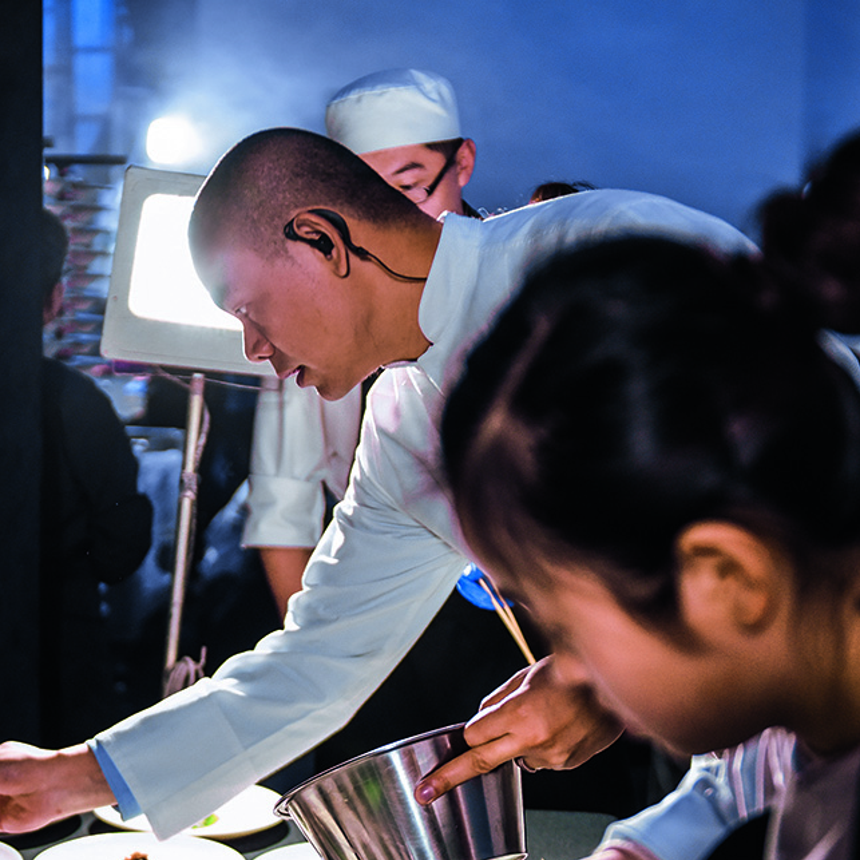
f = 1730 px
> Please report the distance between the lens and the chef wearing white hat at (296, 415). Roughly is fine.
286 centimetres
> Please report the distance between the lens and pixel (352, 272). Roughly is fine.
173 centimetres
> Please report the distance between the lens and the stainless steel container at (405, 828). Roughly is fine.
146 centimetres
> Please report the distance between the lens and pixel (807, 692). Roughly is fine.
110 centimetres
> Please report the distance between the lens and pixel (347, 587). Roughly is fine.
185 centimetres
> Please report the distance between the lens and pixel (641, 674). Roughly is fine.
109 centimetres
